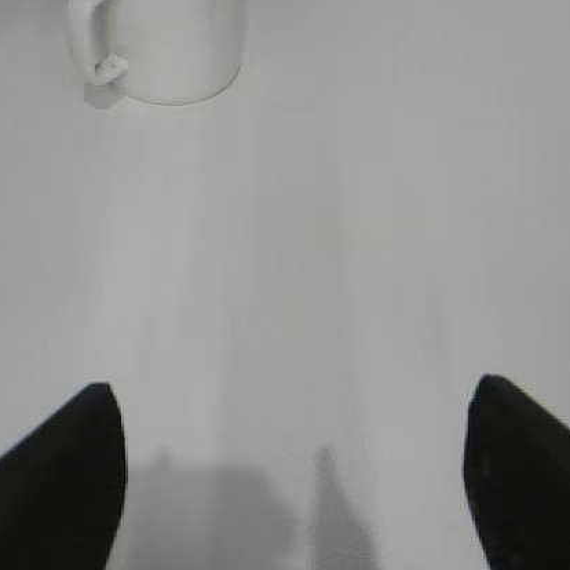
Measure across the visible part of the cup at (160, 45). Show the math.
Real size ≈ 7.6 cm
Edges: (69, 45), (243, 45)
Size in the image = 243 - 69 = 174 px
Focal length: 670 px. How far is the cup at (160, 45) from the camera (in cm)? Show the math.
Depth = focal length * real size / size in the image = 670 * 7.6 / 174 = 29.3 cm
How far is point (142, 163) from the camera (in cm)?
27.4
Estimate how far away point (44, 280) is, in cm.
23.8
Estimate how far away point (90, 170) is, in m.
0.269
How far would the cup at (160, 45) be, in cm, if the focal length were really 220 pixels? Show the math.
Depth = focal length * real size / size in the image = 220 * 7.6 / 174 = 9.6 cm
